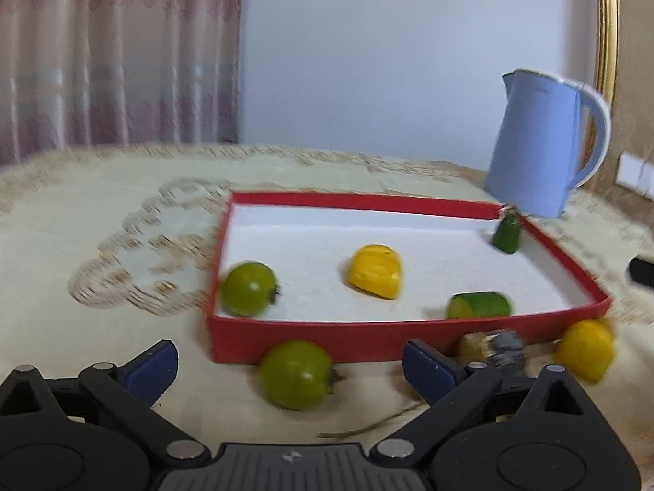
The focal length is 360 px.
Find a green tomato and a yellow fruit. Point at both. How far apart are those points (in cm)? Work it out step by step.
Green tomato: pixel (249, 287), depth ≈ 21.4 cm
Yellow fruit: pixel (585, 355), depth ≈ 17.8 cm
Offset in the image plane ≈ 23.3 cm
Depth offset = 21.4 − 17.8 = 3.6 cm
Straight-line distance = √(offset in the image plane² + depth offset²) = √(23.3² + 3.6²) = 23.6 cm
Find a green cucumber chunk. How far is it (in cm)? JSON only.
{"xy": [479, 306], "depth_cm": 20.0}
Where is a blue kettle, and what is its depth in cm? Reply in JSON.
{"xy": [544, 143], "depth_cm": 43.4}
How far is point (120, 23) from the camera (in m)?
0.750
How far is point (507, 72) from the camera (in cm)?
87.7
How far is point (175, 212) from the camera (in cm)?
37.1
